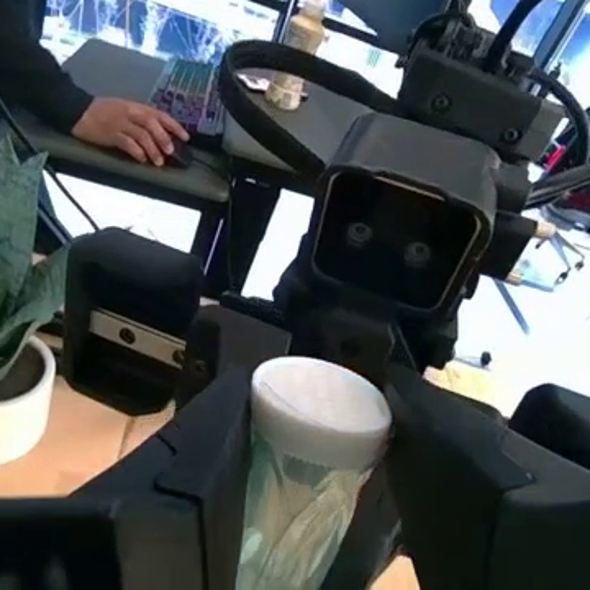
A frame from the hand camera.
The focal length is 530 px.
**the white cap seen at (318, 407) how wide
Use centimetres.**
2.5 centimetres

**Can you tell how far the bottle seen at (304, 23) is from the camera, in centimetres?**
90.0 centimetres

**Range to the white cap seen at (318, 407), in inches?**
3.7 inches

